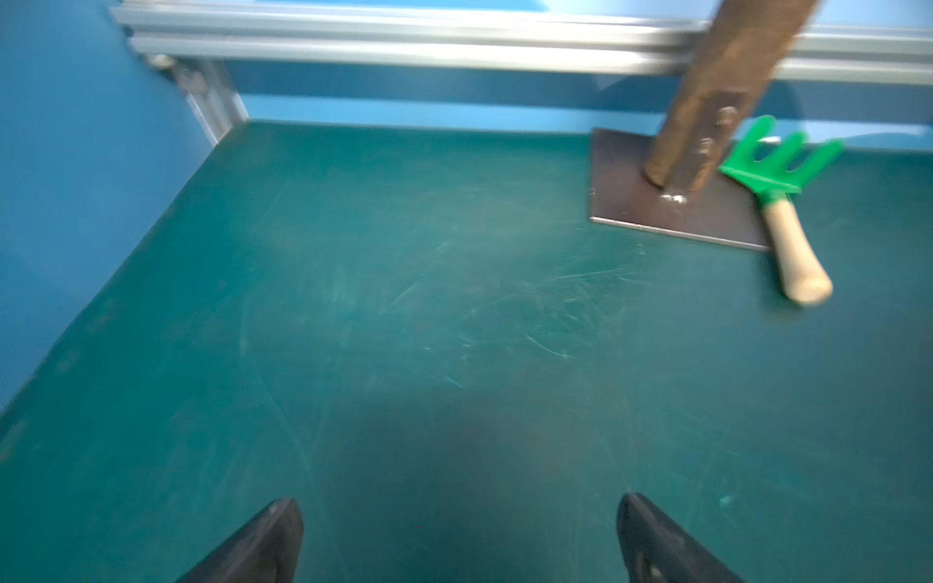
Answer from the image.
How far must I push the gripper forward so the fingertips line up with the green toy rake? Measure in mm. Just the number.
227
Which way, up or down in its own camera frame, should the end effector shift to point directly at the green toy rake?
up
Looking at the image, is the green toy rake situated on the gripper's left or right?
right
